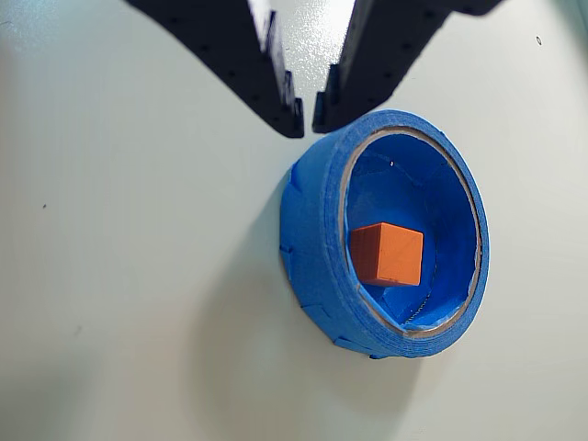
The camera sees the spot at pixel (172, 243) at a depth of 19.8 centimetres.
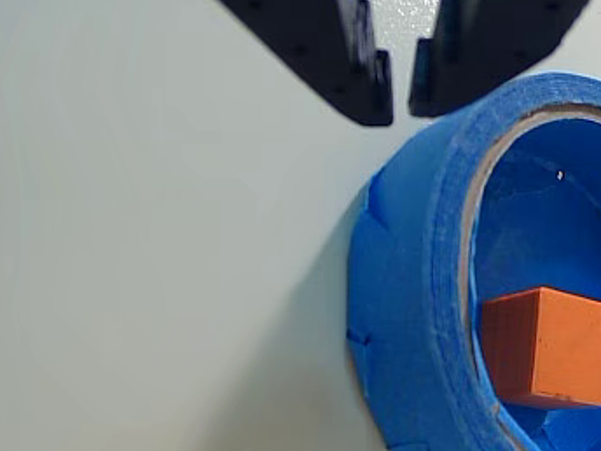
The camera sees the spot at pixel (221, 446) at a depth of 20.4 centimetres.
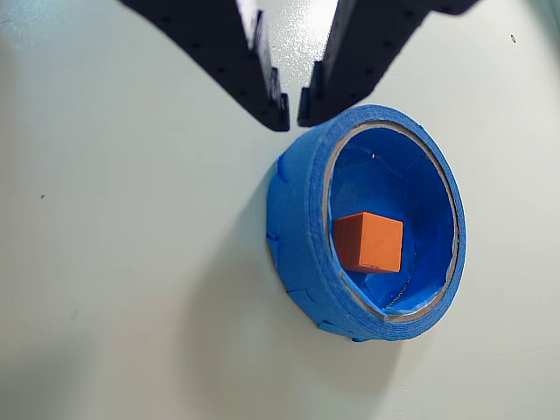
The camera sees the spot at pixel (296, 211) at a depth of 21.4 centimetres.
